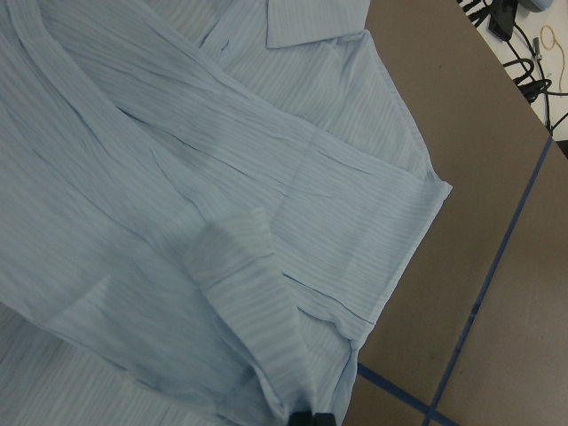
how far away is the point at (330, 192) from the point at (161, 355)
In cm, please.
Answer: Roughly 21.0 cm in a straight line.
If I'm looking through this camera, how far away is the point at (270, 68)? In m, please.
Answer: That's 0.347 m.
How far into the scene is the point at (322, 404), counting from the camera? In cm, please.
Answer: 37.4 cm.
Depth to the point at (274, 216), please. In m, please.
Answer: Estimated at 0.349 m.
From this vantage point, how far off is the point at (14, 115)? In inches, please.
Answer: Somewhere near 9.6 in.
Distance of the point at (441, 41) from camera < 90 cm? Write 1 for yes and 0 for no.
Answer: 1
